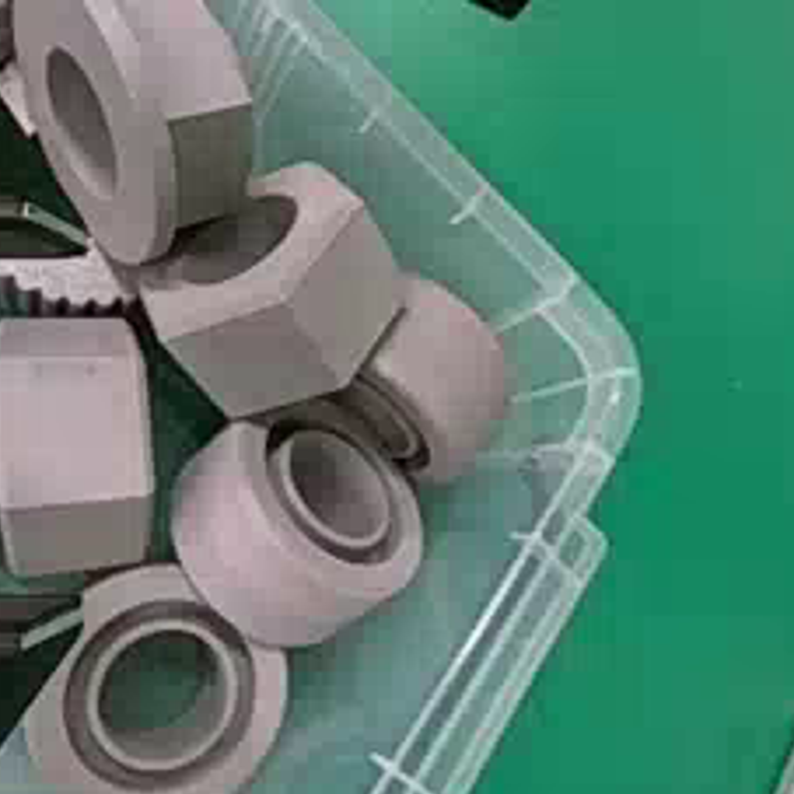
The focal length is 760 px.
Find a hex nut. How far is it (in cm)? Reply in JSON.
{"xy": [274, 292], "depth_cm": 24.8}
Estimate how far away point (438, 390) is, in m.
0.304
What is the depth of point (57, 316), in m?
0.308
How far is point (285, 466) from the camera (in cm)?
29.6
